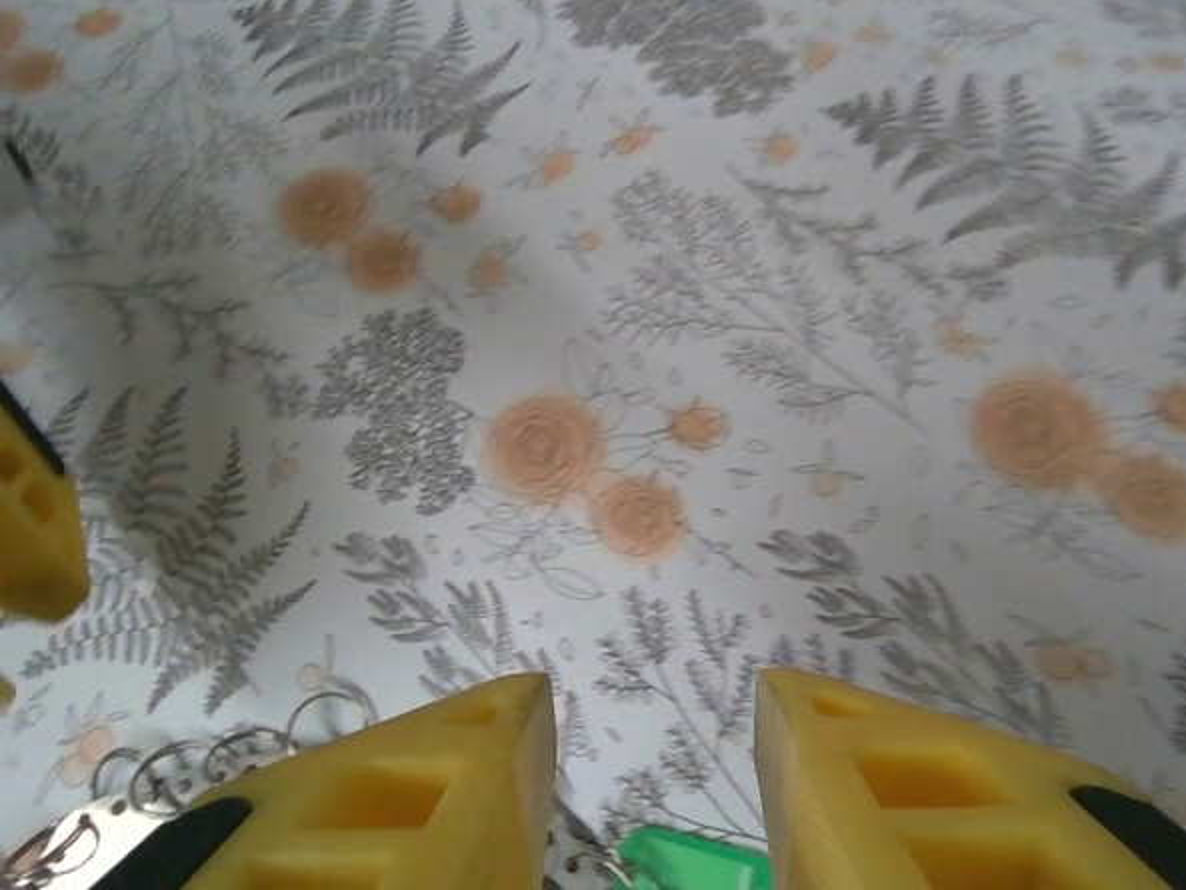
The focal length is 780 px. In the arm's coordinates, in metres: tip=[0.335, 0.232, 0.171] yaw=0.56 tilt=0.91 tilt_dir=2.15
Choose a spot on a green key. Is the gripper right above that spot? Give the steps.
Green key: pixel (665, 859)
Spot straight below the gripper: (662, 764)
Gap right in the image ≈ 0.001 m
Gap up in the image ≈ -0.025 m
Image right, in the arm's axes = (cos(yaw), sin(yaw)) = (cos(0.56), sin(0.56)) = (0.847, 0.531)
Image up, in the arm's axes = (-sin(yaw), cos(yaw)) = (-0.531, 0.847)
Move = gap right × image right + gap up × image up = 0.001 × (0.847, 0.531) + (-0.025) × (-0.531, 0.847) = (0.014, -0.021) m
Target = tip + move = (0.335, 0.232) + (0.014, -0.021) = (0.349, 0.211) m
Length of the move = √(0.014² + (-0.021)²) = 0.025 m
Lined up (within 0.02 m)? 0.025 ≥ 0.02, so no
